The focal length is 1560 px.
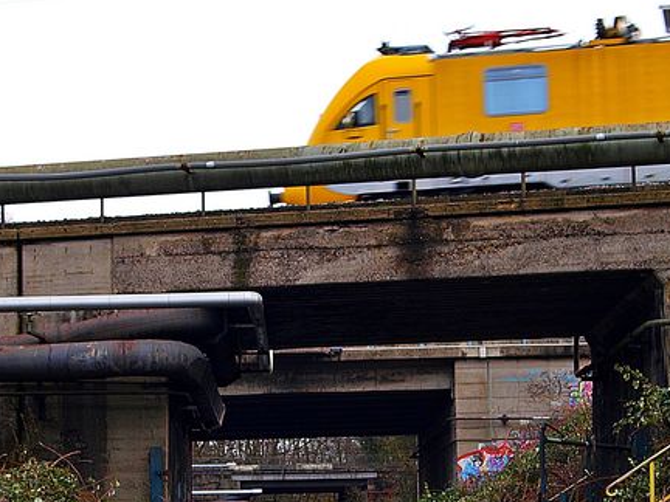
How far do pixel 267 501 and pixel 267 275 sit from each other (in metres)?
50.2

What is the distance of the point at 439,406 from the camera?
3729 centimetres

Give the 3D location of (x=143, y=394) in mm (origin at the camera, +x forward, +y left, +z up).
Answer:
(21693, 2674, -2004)

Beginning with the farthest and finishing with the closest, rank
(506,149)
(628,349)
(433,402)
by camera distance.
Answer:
(433,402), (628,349), (506,149)

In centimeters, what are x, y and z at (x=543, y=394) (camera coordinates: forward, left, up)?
(3379, -455, -313)

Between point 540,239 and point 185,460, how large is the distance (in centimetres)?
779

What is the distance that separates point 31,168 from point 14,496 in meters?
7.30

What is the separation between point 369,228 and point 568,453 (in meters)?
9.06

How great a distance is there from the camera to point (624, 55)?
918 inches

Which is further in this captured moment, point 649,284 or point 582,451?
point 582,451

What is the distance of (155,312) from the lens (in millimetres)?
21225

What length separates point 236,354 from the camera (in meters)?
24.3

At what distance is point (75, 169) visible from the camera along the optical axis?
2011 cm

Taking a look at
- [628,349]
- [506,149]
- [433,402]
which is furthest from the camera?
[433,402]

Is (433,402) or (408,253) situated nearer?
(408,253)

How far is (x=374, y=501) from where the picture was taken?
6497cm

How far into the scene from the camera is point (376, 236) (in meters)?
21.3

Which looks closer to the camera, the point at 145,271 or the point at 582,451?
the point at 145,271

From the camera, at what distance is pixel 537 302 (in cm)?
2348

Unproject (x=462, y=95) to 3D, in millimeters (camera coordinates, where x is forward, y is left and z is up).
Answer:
(23936, -1959, 2381)

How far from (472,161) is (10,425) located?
7.51 meters

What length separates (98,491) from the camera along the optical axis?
21.3 m

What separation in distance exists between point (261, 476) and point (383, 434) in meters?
7.77
